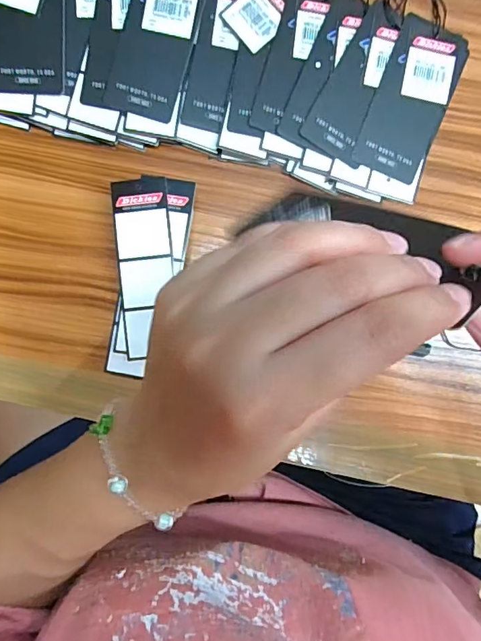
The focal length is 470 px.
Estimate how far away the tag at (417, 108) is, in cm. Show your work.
Endpoints: (435, 24), (372, 191)
Physical span ≈ 12.5 cm
Span in the image = √((435 − 372)² + (191 − 24)²) = 178 px
Depth = focal length × physical span / span in the image = 470 × 12.5 / 178 = 33.0 cm
